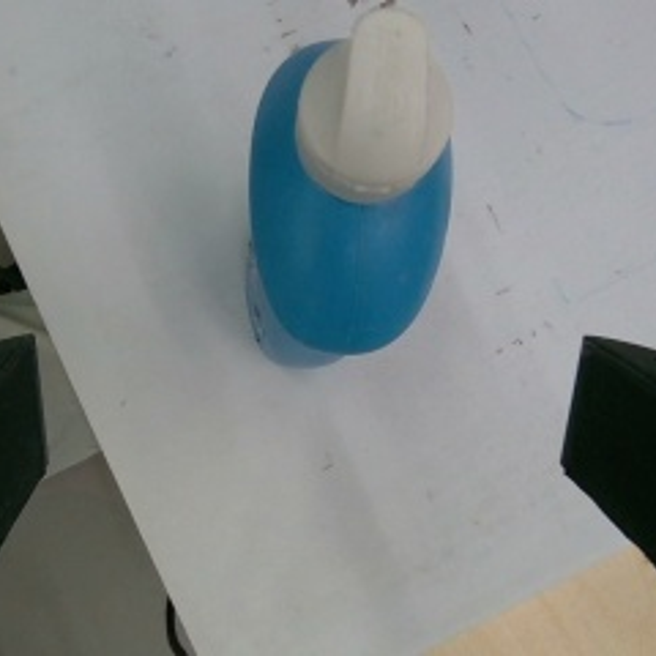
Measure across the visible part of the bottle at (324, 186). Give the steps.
Real size ≈ 4.9 cm
Endpoints: (249, 184), (449, 190)
Apparent size = √((449 − 249)² + (190 − 184)²) = 200 px
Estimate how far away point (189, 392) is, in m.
0.31
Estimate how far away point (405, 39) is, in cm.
11.5
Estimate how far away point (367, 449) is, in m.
0.30
